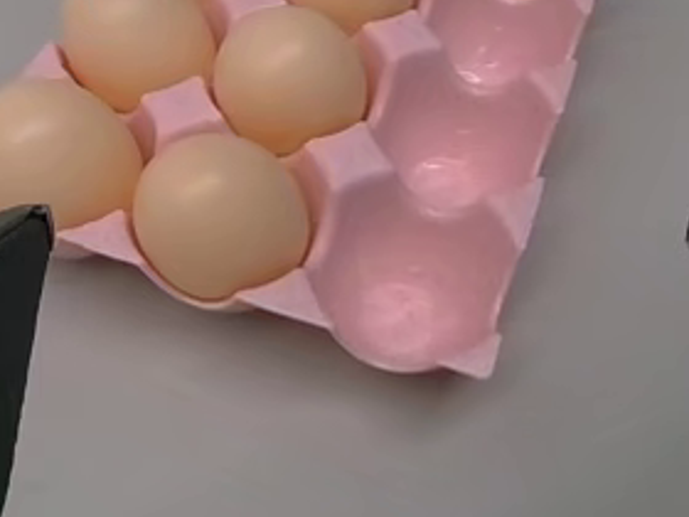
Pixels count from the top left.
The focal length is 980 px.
> distance the point at (545,272) and the point at (158,350)
I need it in millimeters.
Approx. 96 millimeters.
> what is distance of the point at (193,269) to the camera
I need it in millimeters.
Approx. 207 millimeters.
> Estimate how far from the lens the point at (244,493) is. I need it in millimeters.
Approx. 203 millimeters.
